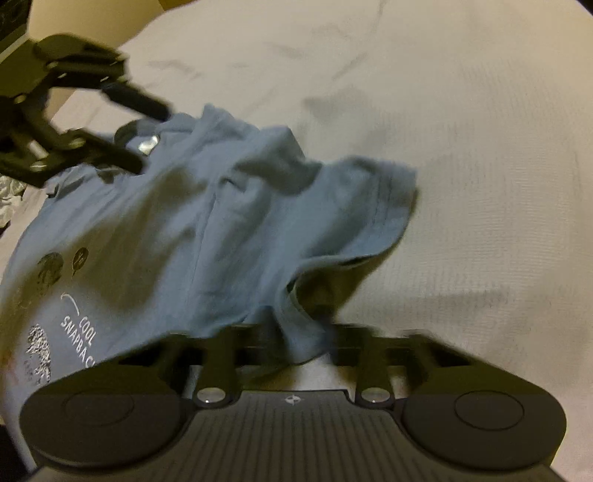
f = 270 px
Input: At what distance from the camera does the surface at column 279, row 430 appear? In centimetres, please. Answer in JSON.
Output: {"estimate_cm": 4.6}
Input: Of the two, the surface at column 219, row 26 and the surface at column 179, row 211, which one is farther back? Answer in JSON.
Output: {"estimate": "surface at column 219, row 26"}
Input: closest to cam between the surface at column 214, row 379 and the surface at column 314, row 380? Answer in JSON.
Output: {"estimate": "surface at column 214, row 379"}
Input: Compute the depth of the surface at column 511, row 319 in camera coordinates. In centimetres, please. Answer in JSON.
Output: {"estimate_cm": 12.1}
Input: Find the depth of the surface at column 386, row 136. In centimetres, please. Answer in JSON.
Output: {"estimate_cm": 20.4}
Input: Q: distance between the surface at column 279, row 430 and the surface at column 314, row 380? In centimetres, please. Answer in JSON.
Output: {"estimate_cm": 10.3}
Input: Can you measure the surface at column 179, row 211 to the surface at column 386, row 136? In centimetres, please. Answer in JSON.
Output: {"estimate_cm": 19.7}
